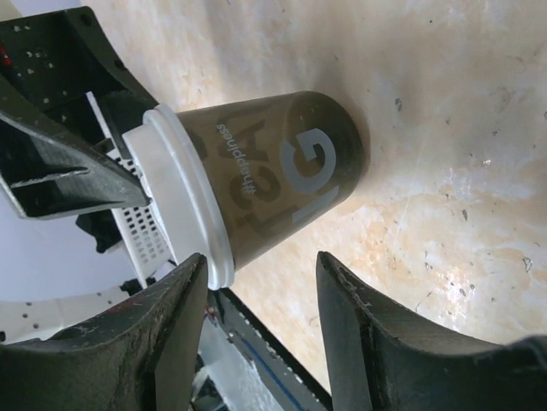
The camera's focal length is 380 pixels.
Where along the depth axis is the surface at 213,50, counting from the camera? 31 cm
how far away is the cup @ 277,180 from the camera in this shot 17 cm
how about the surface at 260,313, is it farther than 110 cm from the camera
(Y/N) N
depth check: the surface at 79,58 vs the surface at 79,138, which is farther The surface at 79,58
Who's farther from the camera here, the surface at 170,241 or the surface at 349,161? The surface at 349,161
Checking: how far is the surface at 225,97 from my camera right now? 32 cm
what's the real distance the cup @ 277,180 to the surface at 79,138 11 cm
